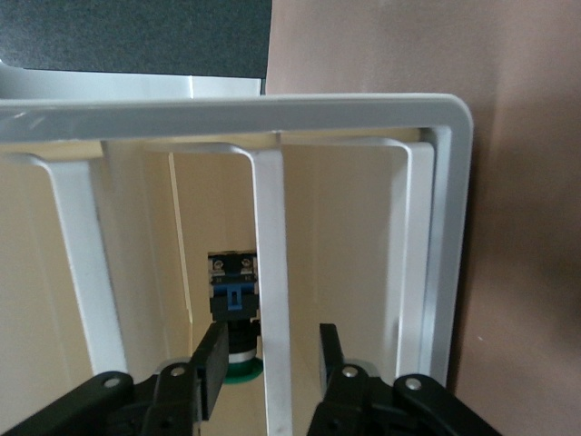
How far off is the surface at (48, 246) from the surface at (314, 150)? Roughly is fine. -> 16 centimeters
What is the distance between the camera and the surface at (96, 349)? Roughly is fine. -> 13 centimeters
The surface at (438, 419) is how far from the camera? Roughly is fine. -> 9 centimeters
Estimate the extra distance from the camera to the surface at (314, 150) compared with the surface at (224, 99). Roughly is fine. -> 11 centimeters
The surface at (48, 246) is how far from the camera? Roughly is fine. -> 17 centimeters
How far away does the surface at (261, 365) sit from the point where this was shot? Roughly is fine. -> 18 centimeters
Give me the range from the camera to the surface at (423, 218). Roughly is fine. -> 16 centimeters
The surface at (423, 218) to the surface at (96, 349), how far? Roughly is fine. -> 14 centimeters
